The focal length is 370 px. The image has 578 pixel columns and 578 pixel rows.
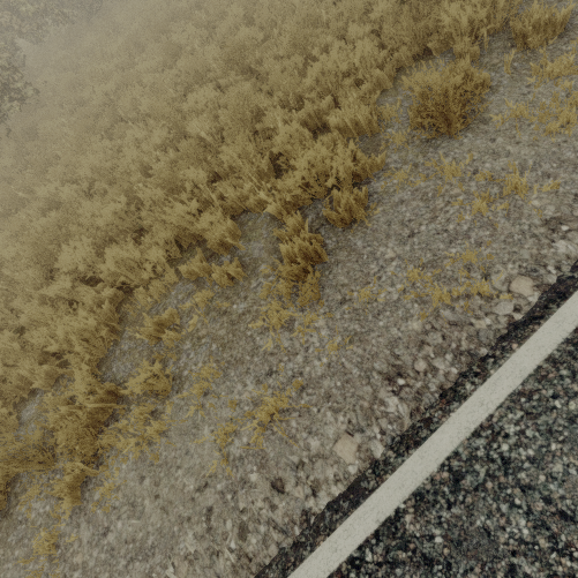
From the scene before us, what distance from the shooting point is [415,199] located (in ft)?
12.9

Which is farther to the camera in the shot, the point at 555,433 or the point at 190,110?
the point at 190,110

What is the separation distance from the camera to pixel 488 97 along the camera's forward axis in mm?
4207

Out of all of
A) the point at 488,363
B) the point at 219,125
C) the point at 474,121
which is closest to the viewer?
the point at 488,363

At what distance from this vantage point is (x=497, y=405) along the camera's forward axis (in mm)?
2534

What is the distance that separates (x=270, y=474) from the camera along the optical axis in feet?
10.4

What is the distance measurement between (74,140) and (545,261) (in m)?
8.40

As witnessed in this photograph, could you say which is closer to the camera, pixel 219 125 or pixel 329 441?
pixel 329 441

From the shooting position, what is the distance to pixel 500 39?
4.64 metres

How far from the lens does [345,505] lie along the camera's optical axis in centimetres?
271

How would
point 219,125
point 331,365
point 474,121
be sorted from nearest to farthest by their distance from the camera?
point 331,365, point 474,121, point 219,125

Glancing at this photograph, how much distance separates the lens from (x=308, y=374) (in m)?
3.46

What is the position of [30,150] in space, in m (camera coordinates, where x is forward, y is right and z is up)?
(9.33, -6.24, 3.39)

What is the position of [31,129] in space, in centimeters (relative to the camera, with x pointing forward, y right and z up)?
(1084, -725, 454)

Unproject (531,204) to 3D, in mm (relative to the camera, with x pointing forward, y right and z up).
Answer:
(3313, 2308, 804)

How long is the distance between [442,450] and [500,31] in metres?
5.47

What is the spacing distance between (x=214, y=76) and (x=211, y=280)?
16.3ft

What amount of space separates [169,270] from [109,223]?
1797 millimetres

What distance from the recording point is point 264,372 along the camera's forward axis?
3.68 m

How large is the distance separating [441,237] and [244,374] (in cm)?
240

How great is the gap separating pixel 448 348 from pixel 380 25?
19.4 ft

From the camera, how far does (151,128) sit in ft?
24.5

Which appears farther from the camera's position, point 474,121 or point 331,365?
point 474,121
